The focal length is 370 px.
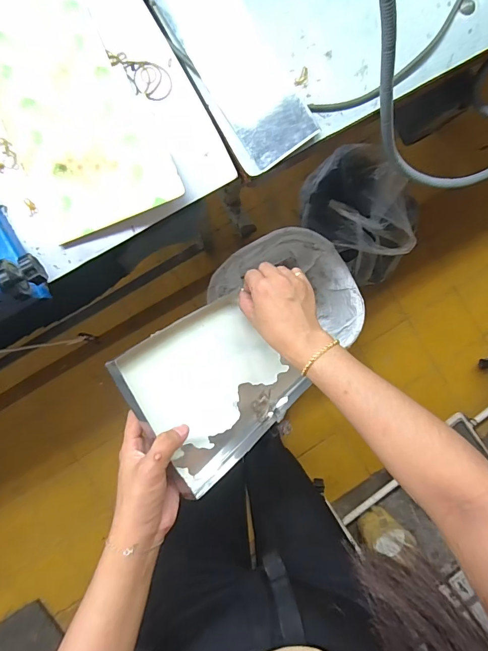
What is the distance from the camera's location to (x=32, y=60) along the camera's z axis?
0.451 m

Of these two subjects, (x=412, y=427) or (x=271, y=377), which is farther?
(x=271, y=377)

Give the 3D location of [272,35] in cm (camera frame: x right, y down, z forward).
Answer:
(3.7, -37.2, 47.7)

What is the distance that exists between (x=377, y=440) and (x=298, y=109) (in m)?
0.398

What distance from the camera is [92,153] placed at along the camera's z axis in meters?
0.462

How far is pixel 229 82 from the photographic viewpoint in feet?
1.576

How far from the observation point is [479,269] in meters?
1.281

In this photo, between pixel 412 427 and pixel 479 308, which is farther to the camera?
pixel 479 308

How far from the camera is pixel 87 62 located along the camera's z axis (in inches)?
17.96

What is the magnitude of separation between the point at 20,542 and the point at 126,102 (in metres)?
1.420

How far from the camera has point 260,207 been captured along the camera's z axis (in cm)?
123.9

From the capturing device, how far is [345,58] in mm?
494

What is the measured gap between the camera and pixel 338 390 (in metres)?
0.377

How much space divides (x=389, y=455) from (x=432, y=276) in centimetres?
108.2

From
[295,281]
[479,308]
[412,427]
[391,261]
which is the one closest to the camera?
[412,427]

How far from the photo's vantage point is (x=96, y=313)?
1174mm

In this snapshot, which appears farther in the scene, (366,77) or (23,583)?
(23,583)

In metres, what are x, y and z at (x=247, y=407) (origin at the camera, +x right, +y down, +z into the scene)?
(0.005, 0.102, 0.462)

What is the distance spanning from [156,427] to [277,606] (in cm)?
23.2

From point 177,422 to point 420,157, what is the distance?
1.390m

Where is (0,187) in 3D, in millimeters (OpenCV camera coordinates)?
(-304, -171, 464)

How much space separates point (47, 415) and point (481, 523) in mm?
1333

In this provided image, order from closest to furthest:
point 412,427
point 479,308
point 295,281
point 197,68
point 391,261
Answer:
point 412,427 → point 295,281 → point 197,68 → point 391,261 → point 479,308
